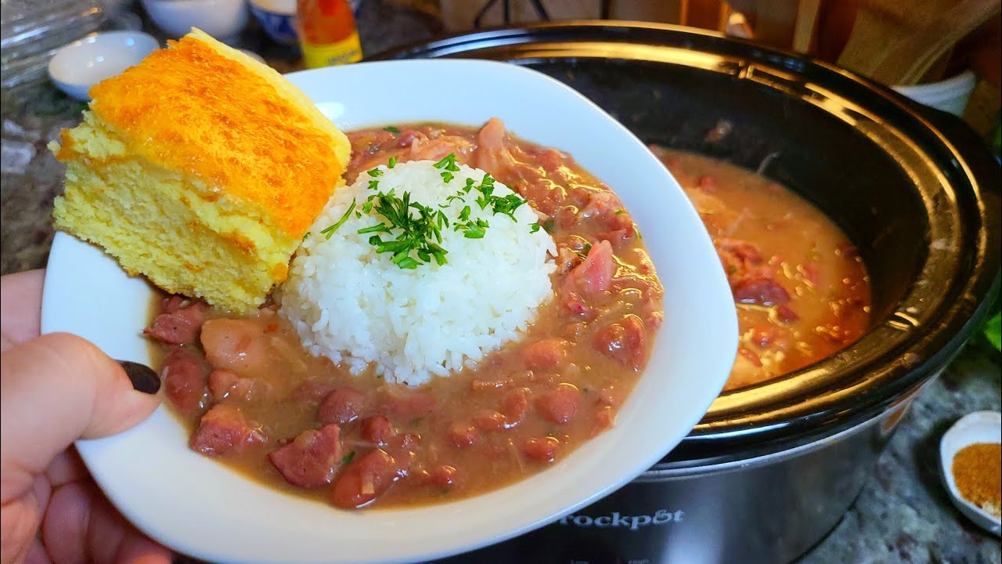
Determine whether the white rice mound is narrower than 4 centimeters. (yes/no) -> No
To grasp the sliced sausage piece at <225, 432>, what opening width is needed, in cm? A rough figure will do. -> 2
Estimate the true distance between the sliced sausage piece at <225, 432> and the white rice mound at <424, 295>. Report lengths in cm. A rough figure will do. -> 7
